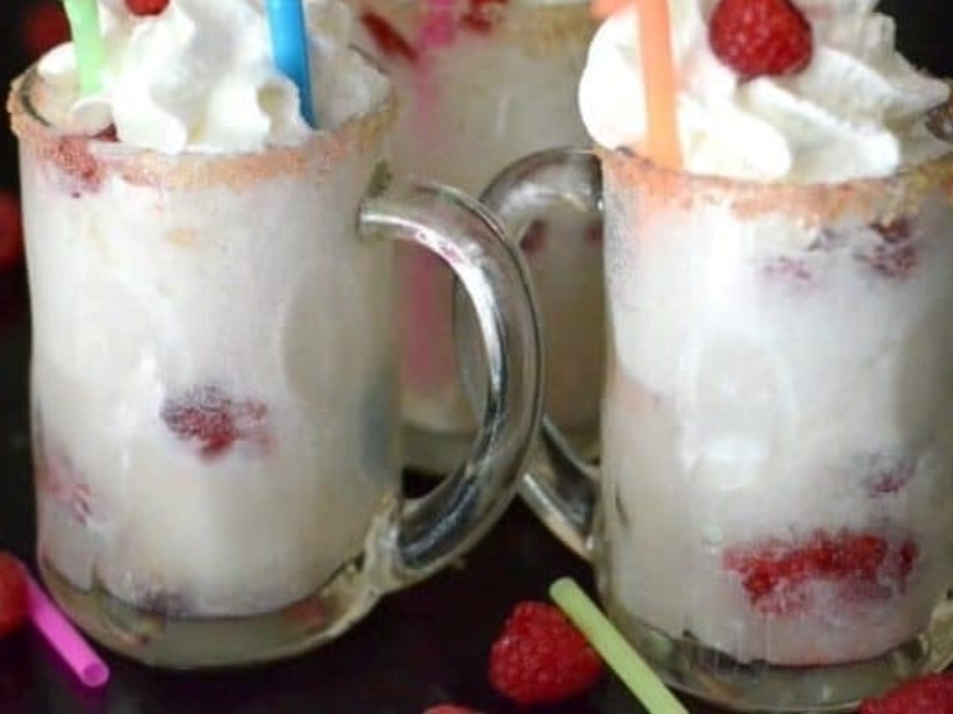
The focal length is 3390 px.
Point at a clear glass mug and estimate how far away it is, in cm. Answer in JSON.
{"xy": [245, 386], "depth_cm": 66.9}
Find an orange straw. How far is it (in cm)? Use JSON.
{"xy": [652, 41], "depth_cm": 63.2}
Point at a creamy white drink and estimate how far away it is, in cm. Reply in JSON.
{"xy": [789, 343], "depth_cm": 64.1}
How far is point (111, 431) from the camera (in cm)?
67.6
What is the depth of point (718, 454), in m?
0.656
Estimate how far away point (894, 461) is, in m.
0.656
